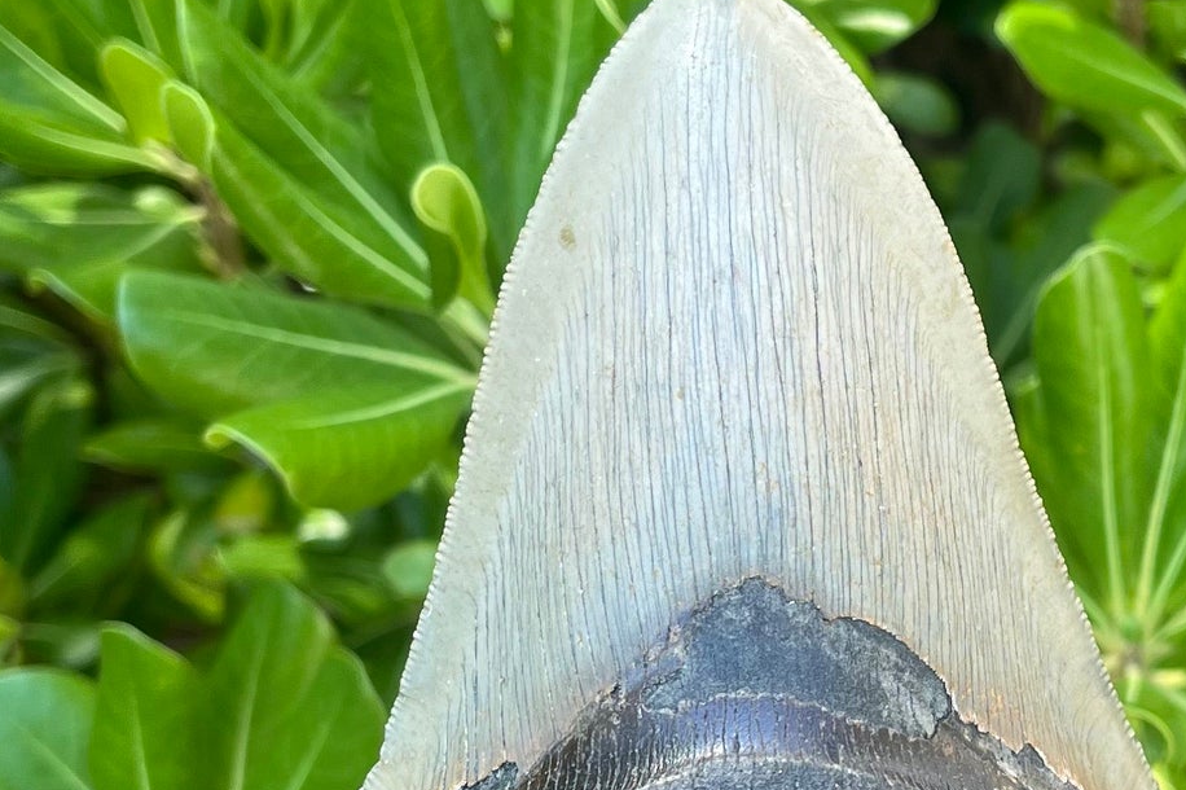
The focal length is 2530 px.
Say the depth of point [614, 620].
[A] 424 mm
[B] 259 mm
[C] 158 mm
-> [B] 259 mm
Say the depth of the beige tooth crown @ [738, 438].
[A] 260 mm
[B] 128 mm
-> [A] 260 mm
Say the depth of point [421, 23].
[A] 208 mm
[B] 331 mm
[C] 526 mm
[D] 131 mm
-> [B] 331 mm
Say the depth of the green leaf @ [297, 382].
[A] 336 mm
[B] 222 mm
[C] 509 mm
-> [A] 336 mm
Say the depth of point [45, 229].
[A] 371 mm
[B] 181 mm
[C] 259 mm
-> [A] 371 mm
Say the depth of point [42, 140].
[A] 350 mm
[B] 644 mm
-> [A] 350 mm
